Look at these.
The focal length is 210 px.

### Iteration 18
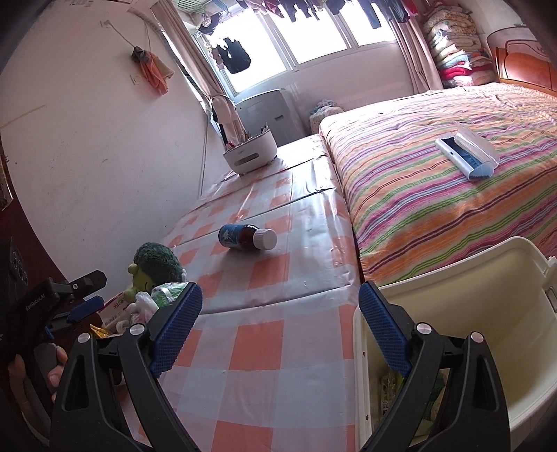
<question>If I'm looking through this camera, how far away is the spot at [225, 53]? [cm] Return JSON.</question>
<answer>{"value_cm": 131.3}</answer>
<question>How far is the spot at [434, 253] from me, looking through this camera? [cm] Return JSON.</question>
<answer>{"value_cm": 20.3}</answer>
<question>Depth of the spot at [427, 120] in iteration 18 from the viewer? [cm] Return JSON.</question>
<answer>{"value_cm": 48.3}</answer>
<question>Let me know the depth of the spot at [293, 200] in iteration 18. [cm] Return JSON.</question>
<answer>{"value_cm": 43.0}</answer>

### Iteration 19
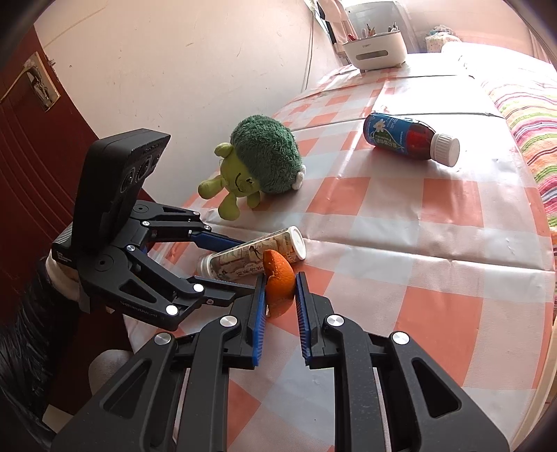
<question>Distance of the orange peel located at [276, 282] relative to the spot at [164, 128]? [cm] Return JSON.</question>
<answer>{"value_cm": 63.9}</answer>
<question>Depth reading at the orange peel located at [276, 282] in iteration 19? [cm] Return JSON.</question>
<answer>{"value_cm": 10.5}</answer>
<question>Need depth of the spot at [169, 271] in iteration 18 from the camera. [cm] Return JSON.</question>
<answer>{"value_cm": 31.0}</answer>
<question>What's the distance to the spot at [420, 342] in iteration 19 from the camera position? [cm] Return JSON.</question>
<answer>{"value_cm": 9.1}</answer>
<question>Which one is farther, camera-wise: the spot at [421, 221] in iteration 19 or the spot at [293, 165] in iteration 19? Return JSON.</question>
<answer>{"value": "spot at [293, 165] in iteration 19"}</answer>
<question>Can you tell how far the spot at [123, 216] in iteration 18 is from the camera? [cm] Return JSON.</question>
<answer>{"value_cm": 68.7}</answer>
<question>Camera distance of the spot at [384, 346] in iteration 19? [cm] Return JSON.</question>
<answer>{"value_cm": 6.7}</answer>
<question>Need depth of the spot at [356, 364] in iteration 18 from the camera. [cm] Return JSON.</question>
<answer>{"value_cm": 12.8}</answer>
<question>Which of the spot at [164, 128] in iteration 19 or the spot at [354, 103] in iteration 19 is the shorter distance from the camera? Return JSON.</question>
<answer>{"value": "spot at [354, 103] in iteration 19"}</answer>
